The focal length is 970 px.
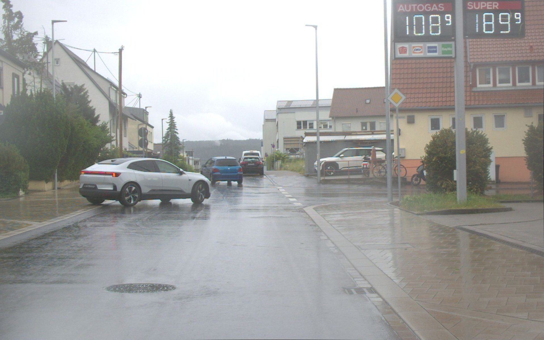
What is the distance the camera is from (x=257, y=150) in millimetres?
77126

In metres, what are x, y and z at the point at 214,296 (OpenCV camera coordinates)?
(-0.62, 1.44, 10.86)

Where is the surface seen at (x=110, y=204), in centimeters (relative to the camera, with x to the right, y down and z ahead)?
(-505, 118, 3079)

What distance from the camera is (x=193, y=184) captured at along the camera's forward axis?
32488 millimetres

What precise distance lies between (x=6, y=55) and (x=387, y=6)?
27.0 meters

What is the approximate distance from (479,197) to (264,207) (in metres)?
44.4

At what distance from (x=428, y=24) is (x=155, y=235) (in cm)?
1167

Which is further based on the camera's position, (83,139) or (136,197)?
(83,139)

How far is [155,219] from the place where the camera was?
3146 cm

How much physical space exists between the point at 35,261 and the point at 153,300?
35.2 m

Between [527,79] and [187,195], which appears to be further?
[527,79]

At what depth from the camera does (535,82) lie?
4881 cm

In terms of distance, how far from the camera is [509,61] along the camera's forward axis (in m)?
48.8

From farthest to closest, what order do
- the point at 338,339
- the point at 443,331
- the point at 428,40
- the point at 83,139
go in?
the point at 83,139 → the point at 428,40 → the point at 443,331 → the point at 338,339

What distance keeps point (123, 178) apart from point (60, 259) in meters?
15.1

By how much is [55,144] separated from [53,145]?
0.37ft

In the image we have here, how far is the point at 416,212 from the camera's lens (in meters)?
23.9

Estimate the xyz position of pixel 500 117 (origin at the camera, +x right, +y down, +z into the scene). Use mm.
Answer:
(11524, -2418, 48517)

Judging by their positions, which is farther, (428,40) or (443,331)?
(428,40)

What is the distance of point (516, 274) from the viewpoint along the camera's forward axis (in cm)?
1207

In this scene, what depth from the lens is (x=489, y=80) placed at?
162 feet

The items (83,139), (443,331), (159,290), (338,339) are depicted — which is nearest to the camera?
(338,339)

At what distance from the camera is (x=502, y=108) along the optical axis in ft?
159
